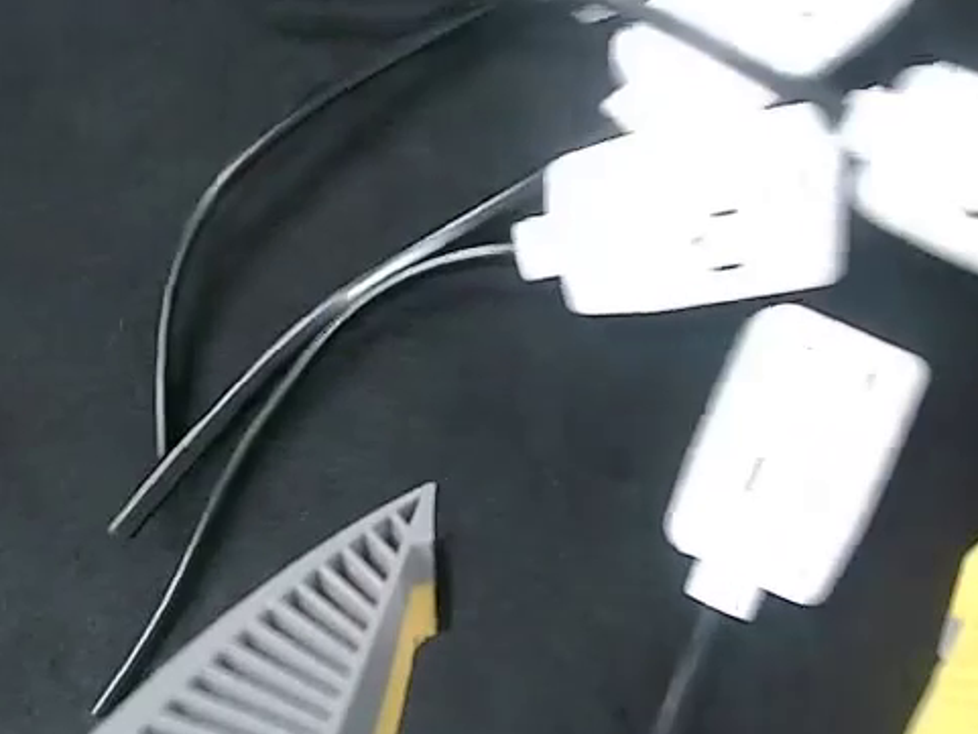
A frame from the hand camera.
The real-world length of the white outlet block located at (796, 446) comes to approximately 62 millimetres.
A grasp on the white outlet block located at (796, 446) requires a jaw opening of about 38 millimetres.
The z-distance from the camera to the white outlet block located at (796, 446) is 183 millimetres.
